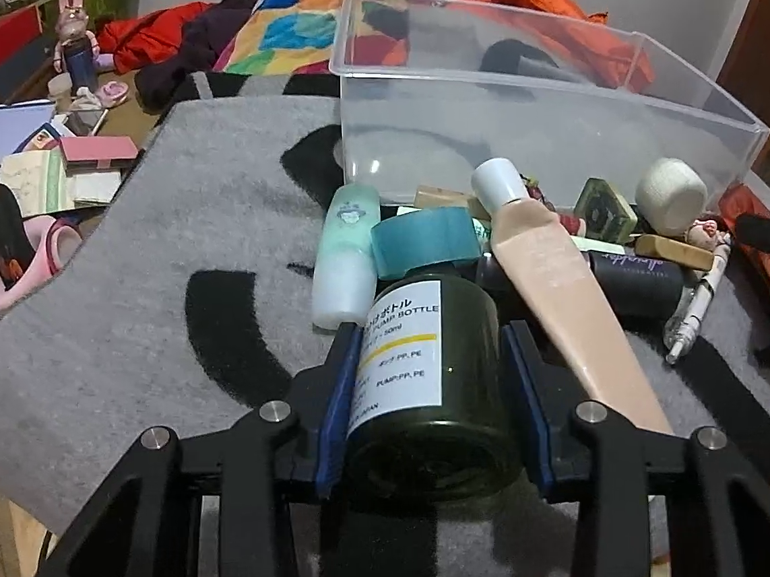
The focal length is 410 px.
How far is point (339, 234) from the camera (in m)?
0.162
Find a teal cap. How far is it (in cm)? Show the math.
Pixel: (425, 242)
Edges: (373, 253), (476, 226)
Size in pixels = √((476 − 373)² + (253 − 226)²) = 106 px
Actual size ≈ 4.0 cm
Depth = focal length × actual size ÷ size in pixels = 410 × 4.0 ÷ 106 = 15.5 cm
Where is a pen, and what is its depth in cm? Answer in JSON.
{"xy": [698, 299], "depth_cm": 16.9}
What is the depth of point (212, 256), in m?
0.161
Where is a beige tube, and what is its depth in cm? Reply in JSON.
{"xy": [563, 293], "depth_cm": 14.2}
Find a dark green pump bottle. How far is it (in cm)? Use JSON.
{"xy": [428, 380], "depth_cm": 8.3}
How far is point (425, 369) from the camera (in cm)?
8.6
